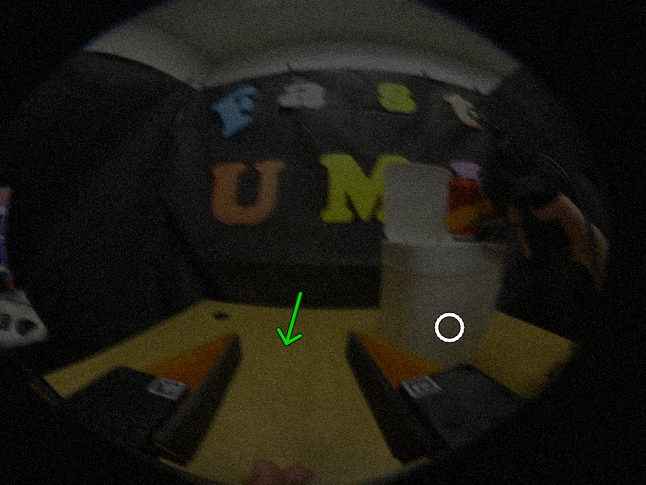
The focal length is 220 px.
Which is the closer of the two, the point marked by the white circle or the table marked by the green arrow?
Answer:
the point marked by the white circle
